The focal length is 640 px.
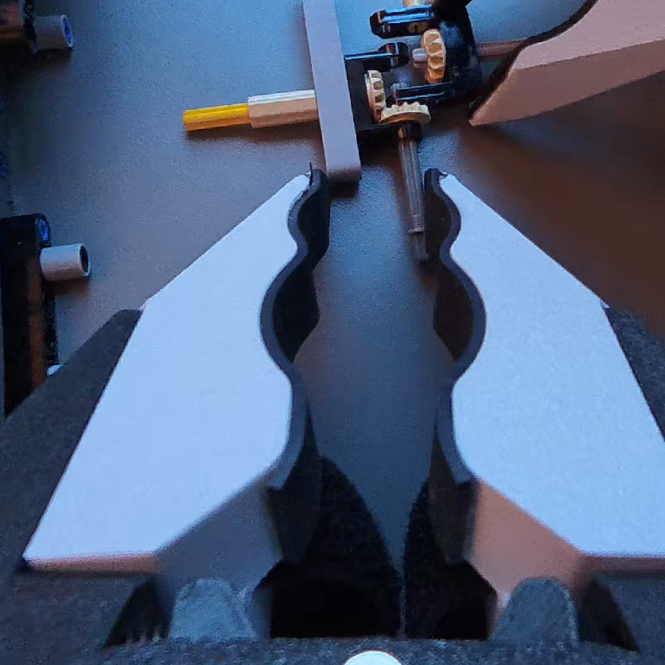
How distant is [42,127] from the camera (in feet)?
0.492

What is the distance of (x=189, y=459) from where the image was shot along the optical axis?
3.03 inches

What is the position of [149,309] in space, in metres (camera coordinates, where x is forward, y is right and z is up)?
(0.099, -0.027, 0.004)

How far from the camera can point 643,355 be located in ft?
0.283

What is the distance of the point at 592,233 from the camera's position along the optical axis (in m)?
0.153

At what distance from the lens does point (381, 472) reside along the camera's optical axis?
145 millimetres

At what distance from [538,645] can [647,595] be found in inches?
0.56

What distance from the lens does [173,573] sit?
68 millimetres

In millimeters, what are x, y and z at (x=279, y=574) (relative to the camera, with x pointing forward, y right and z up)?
(139, -10, -48)

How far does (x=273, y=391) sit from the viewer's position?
8.4 cm

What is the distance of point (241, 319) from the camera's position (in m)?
0.095

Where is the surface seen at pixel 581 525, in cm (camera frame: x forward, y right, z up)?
(6.8, 2.6, -1.9)

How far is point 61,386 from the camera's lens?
0.284ft
